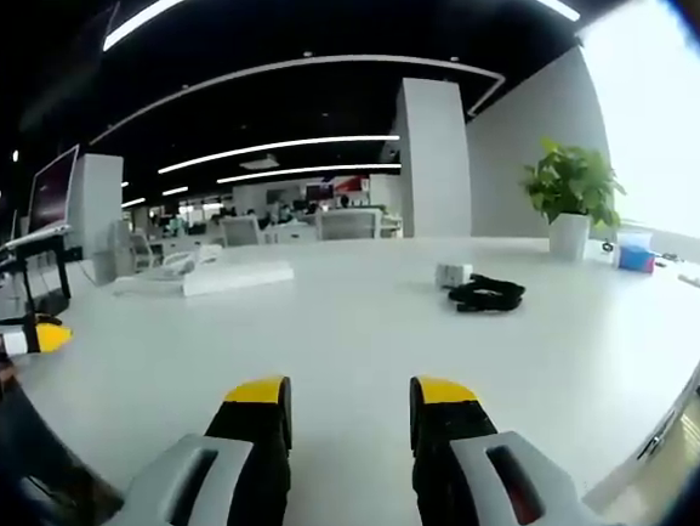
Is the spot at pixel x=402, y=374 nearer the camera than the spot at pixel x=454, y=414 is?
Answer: no
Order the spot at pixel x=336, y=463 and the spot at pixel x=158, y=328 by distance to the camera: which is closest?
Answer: the spot at pixel x=336, y=463
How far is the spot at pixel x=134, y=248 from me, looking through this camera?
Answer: approx. 262.1 centimetres
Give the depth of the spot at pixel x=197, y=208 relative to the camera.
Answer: approx. 440.8 centimetres
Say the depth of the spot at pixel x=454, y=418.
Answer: approx. 6.9 centimetres
